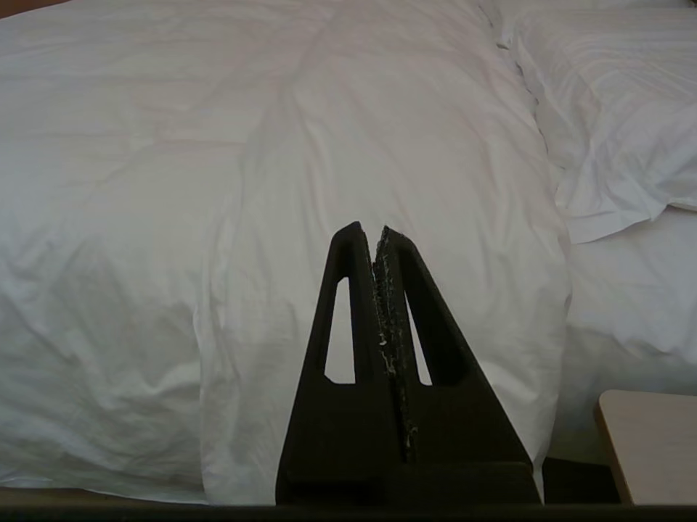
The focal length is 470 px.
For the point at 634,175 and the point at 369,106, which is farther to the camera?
the point at 369,106

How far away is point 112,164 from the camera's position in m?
0.640

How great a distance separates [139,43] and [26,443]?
37.06 inches

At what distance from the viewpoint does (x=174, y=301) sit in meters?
0.511

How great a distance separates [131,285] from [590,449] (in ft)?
1.854

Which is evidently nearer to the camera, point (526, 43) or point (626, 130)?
point (626, 130)

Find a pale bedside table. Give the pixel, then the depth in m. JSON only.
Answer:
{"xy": [694, 446], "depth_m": 0.403}

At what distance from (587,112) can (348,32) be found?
0.600 metres

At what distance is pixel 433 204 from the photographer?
48.0 cm

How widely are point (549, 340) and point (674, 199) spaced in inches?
9.30

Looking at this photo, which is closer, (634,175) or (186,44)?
(634,175)

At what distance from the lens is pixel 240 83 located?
2.889ft

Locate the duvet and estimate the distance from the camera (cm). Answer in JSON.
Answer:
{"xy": [237, 182], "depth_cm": 57.7}

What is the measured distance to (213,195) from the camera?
1.880ft

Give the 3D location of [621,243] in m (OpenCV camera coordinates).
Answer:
(0.292, -0.018, 0.503)

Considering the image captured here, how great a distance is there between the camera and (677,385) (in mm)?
466

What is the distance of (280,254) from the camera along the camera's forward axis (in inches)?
19.07

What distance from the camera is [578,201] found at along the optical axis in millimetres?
532

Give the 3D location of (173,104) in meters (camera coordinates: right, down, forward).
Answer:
(-0.305, -0.273, 0.808)
